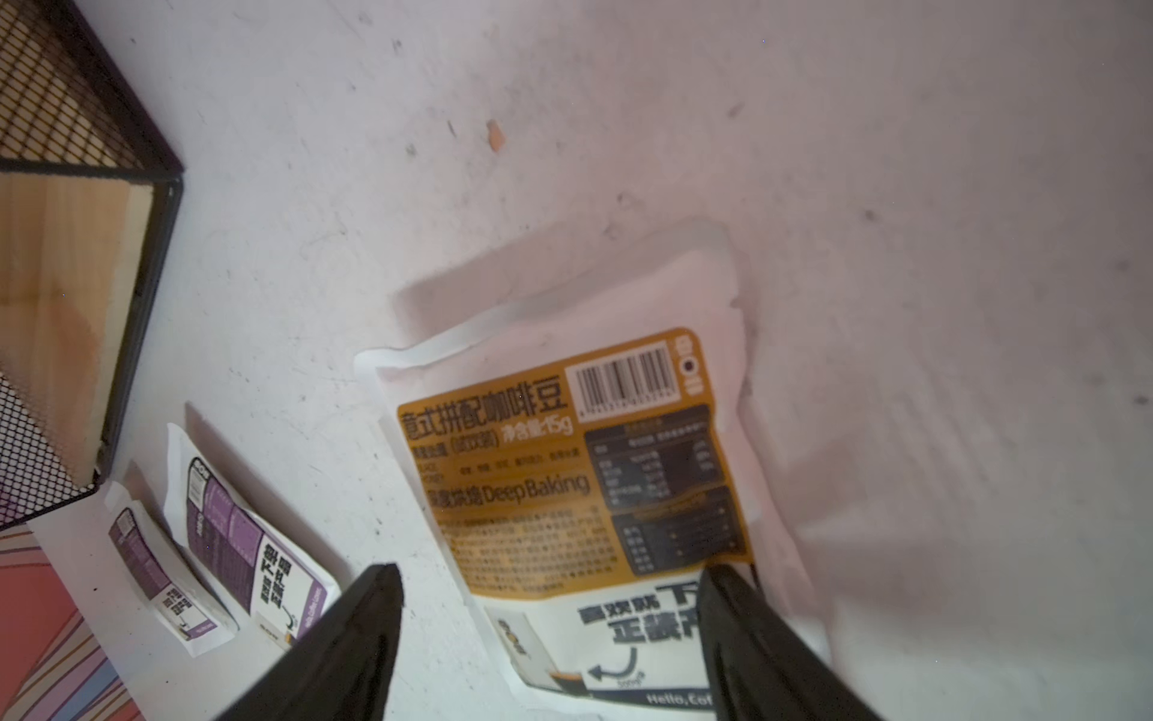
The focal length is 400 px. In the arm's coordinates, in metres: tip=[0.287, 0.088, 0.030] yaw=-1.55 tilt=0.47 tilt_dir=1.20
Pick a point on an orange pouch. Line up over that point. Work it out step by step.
Orange pouch: at (560, 475)
Going straight down, the gripper lands at: (579, 557)
Error right in the image ≈ -0.007 m
Error up in the image ≈ 0.021 m
Image right, in the arm's axes = (cos(yaw), sin(yaw)) = (cos(-1.55), sin(-1.55)) = (0.021, -1.000)
Image up, in the arm's axes = (-sin(yaw), cos(yaw)) = (1.000, 0.021)
Move = error right × image right + error up × image up = -0.007 × (0.021, -1.000) + 0.021 × (1.000, 0.021) = (0.021, 0.007) m
Goal = tip + move = (0.287, 0.088) + (0.021, 0.007) = (0.308, 0.095) m
Length of the move = √(0.021² + 0.007²) = 0.022 m
Lined up before moving (within 0.02 m)? 0.022 ≥ 0.02, so no
